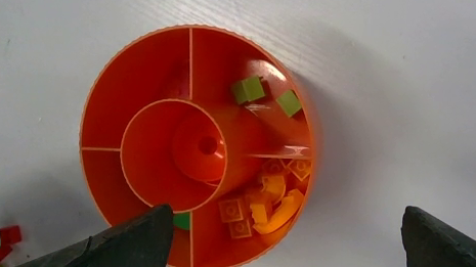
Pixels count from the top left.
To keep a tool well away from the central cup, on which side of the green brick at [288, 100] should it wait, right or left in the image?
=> right
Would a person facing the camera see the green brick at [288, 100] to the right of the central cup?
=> no
